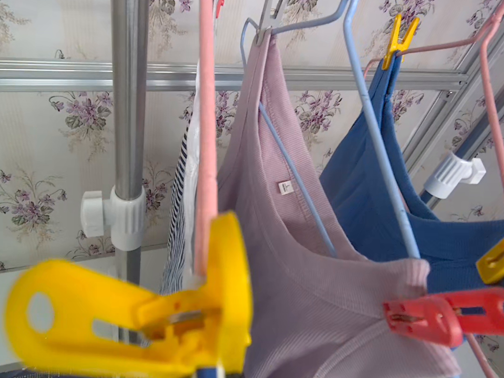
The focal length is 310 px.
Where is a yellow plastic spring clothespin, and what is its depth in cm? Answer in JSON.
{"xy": [195, 323], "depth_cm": 7.1}
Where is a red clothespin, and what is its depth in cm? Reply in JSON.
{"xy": [431, 318], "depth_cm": 13.4}
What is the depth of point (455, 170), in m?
0.351
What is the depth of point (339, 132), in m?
0.718
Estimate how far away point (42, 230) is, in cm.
60.2
